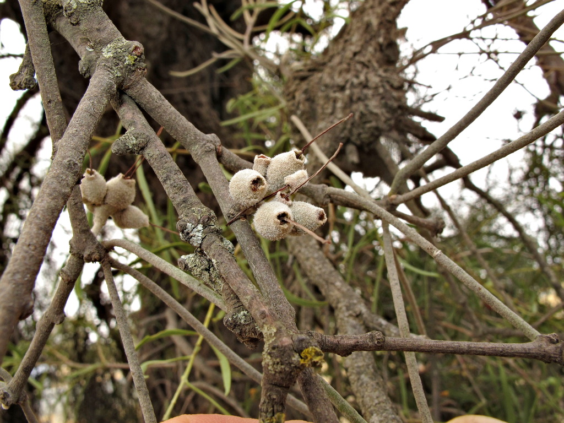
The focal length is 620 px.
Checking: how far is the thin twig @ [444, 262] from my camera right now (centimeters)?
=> 15.7 cm
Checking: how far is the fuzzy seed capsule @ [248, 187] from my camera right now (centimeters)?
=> 14.6 cm
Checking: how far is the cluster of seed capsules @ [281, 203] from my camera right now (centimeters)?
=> 14.9 cm
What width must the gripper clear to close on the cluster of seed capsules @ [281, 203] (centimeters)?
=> 2.2 cm
